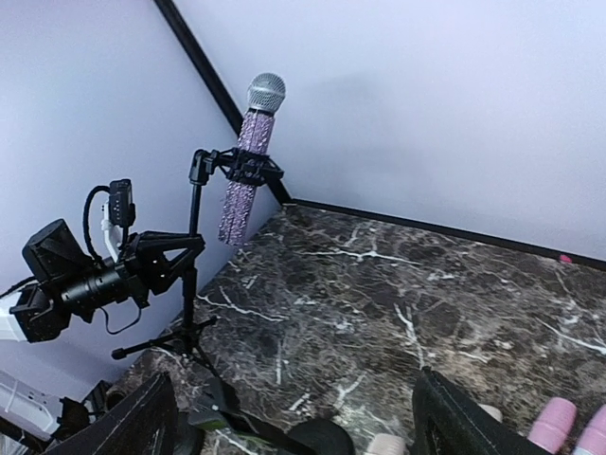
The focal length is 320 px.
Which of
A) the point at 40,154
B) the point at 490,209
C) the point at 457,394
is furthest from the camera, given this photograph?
the point at 40,154

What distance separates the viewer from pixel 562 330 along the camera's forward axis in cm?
32.2

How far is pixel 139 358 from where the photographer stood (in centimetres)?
68.0

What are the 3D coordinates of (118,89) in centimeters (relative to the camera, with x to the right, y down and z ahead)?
(-39.3, -31.0, 61.0)

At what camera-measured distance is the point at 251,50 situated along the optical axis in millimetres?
594

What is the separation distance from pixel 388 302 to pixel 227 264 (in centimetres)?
44.0

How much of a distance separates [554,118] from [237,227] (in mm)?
450

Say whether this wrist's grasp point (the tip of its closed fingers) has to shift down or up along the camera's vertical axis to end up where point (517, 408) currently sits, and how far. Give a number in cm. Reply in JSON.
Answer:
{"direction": "down", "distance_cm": 16.9}

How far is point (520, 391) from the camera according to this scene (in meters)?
0.304

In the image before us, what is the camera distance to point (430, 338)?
0.427m

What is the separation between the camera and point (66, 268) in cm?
32.7

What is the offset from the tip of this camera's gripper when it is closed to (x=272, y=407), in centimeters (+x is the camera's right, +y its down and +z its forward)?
(-3.5, 22.9, 36.4)

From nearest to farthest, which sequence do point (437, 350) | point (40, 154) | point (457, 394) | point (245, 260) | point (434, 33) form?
1. point (457, 394)
2. point (434, 33)
3. point (437, 350)
4. point (40, 154)
5. point (245, 260)

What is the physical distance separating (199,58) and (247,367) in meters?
0.694

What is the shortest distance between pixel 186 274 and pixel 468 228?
19.32 inches

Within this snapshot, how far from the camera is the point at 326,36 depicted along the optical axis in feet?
1.514

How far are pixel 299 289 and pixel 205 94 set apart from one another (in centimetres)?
52.7

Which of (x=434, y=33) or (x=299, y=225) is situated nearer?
(x=434, y=33)

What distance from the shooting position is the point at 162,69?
66.5 cm

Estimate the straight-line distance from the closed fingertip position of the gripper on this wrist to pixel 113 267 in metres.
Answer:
0.340

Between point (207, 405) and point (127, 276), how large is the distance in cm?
17.4

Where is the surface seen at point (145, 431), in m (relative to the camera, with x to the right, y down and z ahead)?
(-0.042, 0.058, 0.073)

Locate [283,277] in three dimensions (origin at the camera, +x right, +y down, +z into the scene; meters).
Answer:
(-0.023, 0.103, 0.678)

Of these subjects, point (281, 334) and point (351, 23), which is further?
point (281, 334)

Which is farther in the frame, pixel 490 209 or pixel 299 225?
pixel 299 225

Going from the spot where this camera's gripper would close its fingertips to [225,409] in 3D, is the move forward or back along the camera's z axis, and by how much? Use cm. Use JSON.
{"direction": "forward", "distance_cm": 14.4}

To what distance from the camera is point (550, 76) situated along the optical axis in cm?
27.3
